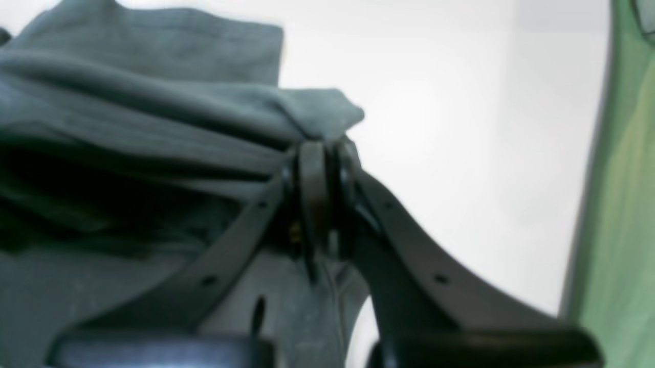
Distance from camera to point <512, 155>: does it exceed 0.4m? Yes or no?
no
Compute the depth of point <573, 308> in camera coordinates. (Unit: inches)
approx. 8.6in
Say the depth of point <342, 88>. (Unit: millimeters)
approx. 203mm
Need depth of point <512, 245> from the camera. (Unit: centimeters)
approx. 21.4cm
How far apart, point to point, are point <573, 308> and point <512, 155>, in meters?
approx. 0.130m
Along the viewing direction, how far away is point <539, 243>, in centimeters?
approx. 21.9cm
